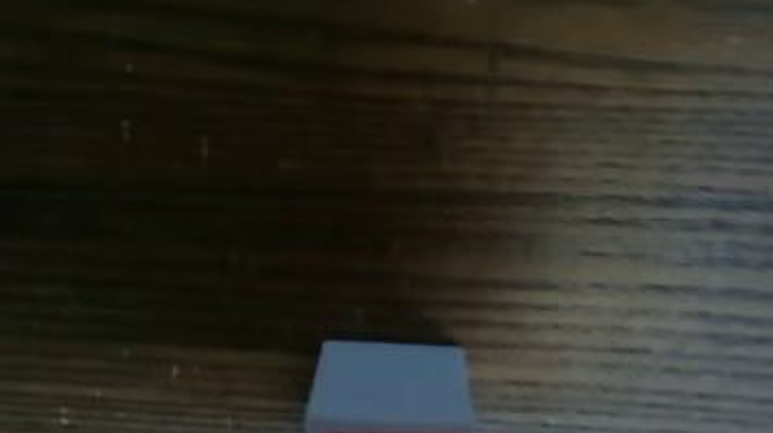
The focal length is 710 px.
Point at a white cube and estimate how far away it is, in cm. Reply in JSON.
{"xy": [390, 390], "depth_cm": 11.1}
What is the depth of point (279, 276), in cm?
12.6
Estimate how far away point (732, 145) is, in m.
0.118
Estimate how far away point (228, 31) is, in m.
0.112
